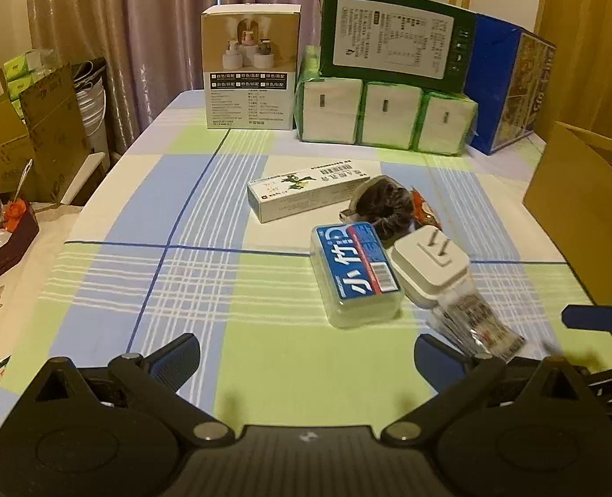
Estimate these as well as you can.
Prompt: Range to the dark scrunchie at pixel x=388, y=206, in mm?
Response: That's 290 millimetres.

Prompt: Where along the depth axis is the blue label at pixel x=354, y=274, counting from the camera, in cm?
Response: Estimated at 24.1 centimetres.

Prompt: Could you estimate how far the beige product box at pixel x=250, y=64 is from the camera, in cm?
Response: 39.9 centimetres or so.

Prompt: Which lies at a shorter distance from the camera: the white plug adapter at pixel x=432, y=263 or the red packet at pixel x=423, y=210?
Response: The nearer one is the white plug adapter.

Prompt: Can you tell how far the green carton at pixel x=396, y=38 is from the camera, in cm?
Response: Close to 34.5 centimetres.

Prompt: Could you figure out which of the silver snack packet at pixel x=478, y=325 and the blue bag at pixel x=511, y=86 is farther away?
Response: Probably the blue bag.

